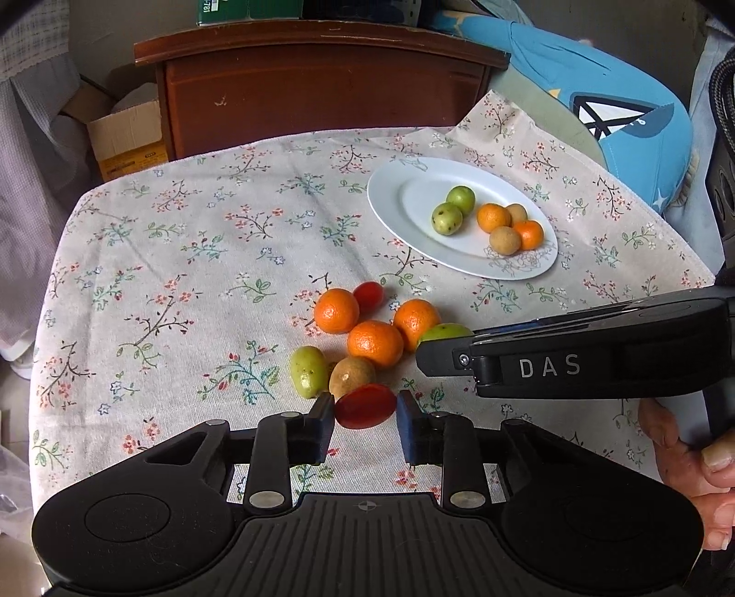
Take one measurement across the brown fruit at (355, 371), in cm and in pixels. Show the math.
Real span ≈ 2.6 cm
Edge pixels: (329, 384), (372, 363)
Span in the image = √((372 - 329)² + (384 - 363)²) = 48 px
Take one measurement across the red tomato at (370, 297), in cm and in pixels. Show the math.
Real span ≈ 2.0 cm
Edge pixels: (364, 282), (375, 309)
Span in the image = √((375 - 364)² + (309 - 282)²) = 29 px
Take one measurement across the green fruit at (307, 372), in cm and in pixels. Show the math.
Real span ≈ 2.4 cm
Edge pixels: (290, 377), (330, 366)
Span in the image = √((330 - 290)² + (377 - 366)²) = 41 px
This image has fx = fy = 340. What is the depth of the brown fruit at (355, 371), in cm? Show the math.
Distance = focal length · real span / span in the image = 340 · 2.6 / 48 = 18.4 cm
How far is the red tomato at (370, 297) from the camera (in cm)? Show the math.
Distance = focal length · real span / span in the image = 340 · 2.0 / 29 = 23.4 cm
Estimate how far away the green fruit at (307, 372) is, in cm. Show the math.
Distance = focal length · real span / span in the image = 340 · 2.4 / 41 = 19.9 cm
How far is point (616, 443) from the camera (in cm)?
19.1
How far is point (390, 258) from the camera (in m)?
0.28
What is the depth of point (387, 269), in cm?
27.4
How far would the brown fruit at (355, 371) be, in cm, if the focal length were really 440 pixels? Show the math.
Distance = focal length · real span / span in the image = 440 · 2.6 / 48 = 23.8 cm
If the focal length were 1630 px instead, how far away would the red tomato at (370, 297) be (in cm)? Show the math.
Distance = focal length · real span / span in the image = 1630 · 2.0 / 29 = 112.4 cm
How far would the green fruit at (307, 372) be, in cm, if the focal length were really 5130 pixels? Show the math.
Distance = focal length · real span / span in the image = 5130 · 2.4 / 41 = 300.3 cm
